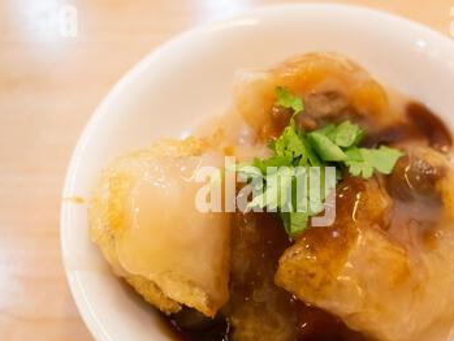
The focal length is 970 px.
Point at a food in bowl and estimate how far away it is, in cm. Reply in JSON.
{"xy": [299, 237], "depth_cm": 23.8}
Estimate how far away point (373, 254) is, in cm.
23.6
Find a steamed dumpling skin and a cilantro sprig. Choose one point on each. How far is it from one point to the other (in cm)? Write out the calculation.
Steamed dumpling skin: pixel (390, 260), depth ≈ 23.6 cm
Cilantro sprig: pixel (306, 158), depth ≈ 24.4 cm
Offset across the image ≈ 3.3 cm
Depth offset = 24.4 - 23.6 = 0.8 cm
Total distance = sqrt(offset across the image^2 + depth offset^2) = sqrt(3.3^2 + 0.8^2) = 3.4 cm
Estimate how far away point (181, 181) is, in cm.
23.8
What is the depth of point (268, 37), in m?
0.291
